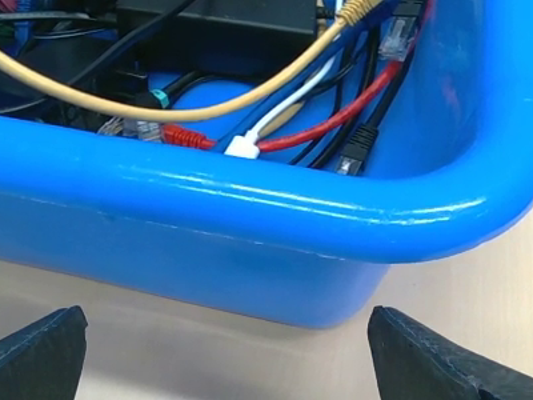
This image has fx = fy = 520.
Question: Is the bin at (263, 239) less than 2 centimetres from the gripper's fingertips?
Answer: No.

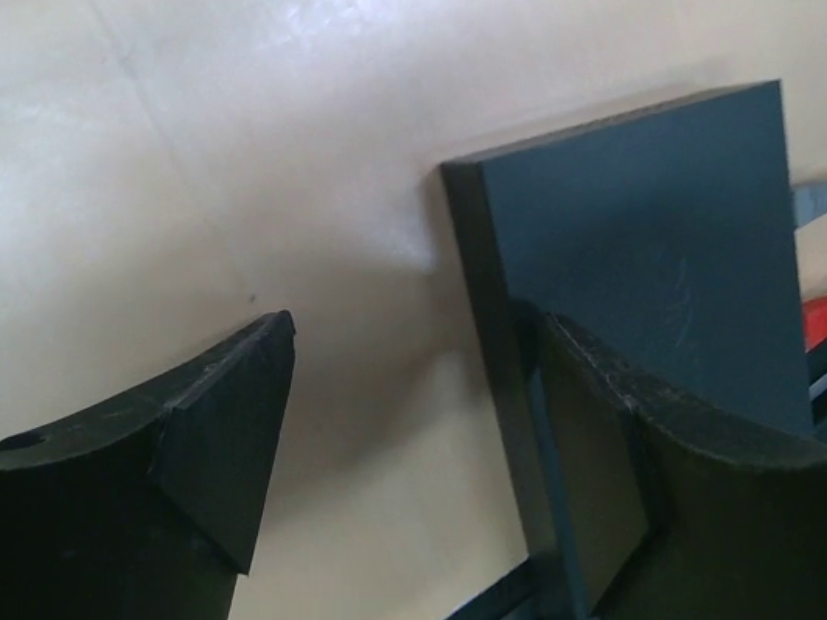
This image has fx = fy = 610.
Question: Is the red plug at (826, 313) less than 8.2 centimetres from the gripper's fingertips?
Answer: No.

